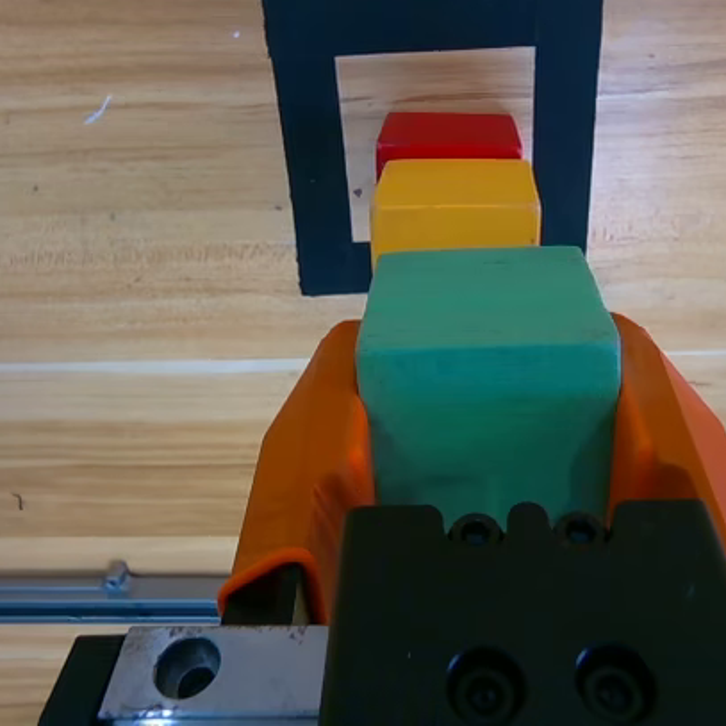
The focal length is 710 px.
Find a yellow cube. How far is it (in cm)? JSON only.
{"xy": [453, 211], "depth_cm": 15.8}
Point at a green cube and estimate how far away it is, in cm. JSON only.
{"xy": [487, 350], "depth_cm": 11.0}
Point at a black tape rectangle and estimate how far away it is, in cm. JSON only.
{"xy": [302, 140], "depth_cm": 23.0}
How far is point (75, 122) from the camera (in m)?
0.229
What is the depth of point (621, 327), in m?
0.130
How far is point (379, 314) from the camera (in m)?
0.120
